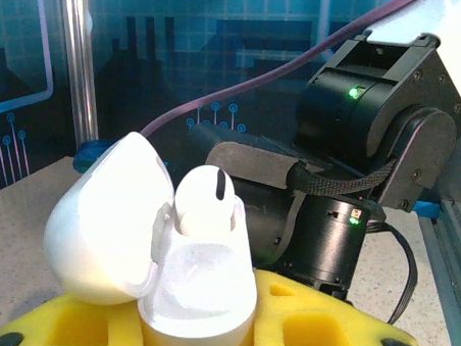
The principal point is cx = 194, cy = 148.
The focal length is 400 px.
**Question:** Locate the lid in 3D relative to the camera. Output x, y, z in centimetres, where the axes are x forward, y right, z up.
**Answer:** (7.0, -1.6, -1.4)

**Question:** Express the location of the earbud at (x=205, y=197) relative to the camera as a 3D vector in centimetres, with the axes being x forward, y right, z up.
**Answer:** (8.6, 0.2, -1.1)

